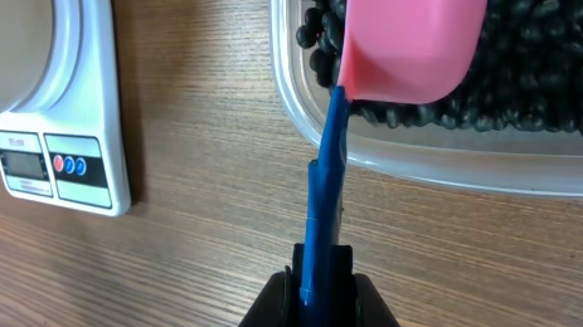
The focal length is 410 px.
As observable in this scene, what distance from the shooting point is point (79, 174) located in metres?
0.318

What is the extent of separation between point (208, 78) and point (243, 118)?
37 millimetres

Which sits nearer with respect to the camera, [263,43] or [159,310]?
[263,43]

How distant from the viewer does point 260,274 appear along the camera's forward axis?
0.892 ft

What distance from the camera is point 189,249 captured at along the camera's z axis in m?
0.301

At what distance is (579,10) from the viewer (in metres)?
0.138

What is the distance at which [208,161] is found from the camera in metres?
0.277

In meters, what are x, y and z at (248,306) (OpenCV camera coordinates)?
(-0.028, 0.096, 0.282)

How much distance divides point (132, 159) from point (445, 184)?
24.8cm

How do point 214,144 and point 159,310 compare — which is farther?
point 159,310

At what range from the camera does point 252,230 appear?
0.880 feet

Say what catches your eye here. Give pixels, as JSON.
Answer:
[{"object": "pink scoop", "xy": [419, 0]}, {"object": "clear tub", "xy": [491, 164]}]

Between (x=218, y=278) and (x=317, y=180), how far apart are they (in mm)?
222

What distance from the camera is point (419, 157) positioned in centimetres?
13.9

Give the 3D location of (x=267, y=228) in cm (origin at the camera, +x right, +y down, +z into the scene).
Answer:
(-1.5, 4.1, 26.2)

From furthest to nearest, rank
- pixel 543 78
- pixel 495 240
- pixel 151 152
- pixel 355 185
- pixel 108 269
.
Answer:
pixel 108 269 > pixel 151 152 > pixel 355 185 > pixel 495 240 > pixel 543 78

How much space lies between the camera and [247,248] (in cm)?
27.3

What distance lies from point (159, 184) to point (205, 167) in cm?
4.8
